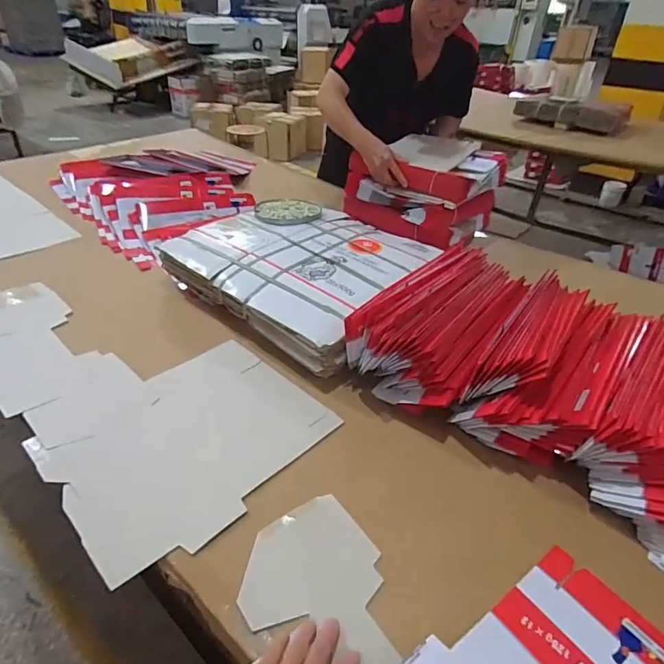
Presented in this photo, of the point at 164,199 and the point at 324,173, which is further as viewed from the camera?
the point at 324,173

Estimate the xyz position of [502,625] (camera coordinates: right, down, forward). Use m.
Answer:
(0.183, 0.315, 0.481)

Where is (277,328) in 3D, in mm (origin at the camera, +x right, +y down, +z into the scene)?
(-99, -6, 813)

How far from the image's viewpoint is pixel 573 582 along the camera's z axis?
51.9 cm

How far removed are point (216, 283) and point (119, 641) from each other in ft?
2.966

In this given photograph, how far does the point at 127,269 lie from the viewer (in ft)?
3.940

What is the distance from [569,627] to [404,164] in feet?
3.308

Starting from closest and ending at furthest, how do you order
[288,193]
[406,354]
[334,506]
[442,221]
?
[334,506] → [406,354] → [442,221] → [288,193]

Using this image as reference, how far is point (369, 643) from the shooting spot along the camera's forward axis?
46.2 cm

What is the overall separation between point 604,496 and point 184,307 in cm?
85.6

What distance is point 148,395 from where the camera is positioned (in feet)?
2.464

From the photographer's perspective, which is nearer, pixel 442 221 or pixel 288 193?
pixel 442 221

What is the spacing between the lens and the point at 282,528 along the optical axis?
1.863 feet

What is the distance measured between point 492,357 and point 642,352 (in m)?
0.250

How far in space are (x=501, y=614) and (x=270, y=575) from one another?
260mm

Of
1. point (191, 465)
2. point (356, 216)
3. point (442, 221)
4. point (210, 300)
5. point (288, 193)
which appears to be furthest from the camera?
point (288, 193)

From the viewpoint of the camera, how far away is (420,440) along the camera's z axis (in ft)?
2.320

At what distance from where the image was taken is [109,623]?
1.084 m

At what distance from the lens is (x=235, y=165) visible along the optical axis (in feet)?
5.739

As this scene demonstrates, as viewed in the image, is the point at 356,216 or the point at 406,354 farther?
the point at 356,216

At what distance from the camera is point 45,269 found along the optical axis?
112.5cm

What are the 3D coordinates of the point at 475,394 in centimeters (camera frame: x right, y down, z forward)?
(21.7, 9.5, 67.7)

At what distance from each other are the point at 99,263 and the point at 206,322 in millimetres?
395
